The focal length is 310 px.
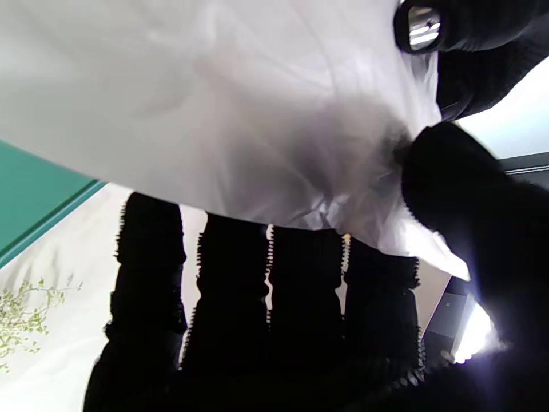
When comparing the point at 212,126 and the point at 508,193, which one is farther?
the point at 212,126

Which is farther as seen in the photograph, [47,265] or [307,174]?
[47,265]

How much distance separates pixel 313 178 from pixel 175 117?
0.136 feet

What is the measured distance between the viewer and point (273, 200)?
95 millimetres

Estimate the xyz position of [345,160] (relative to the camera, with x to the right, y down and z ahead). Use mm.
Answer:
(21, -14, 92)

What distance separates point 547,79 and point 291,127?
244.1cm

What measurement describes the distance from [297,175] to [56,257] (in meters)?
0.637

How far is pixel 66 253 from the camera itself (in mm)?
593

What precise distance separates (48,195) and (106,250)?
0.401 meters

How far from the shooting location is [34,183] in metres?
0.257

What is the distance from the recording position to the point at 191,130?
0.085m

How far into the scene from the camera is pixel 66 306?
592 mm

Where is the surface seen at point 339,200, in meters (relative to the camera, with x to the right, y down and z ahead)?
(0.020, -0.002, 0.095)

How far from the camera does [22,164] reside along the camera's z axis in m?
0.256

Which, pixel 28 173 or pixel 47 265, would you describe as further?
pixel 47 265

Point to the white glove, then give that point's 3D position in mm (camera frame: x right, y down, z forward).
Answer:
(241, 126), at (-9, -22, 87)

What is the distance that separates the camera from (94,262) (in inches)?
24.21

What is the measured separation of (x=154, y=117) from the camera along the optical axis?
0.083 meters
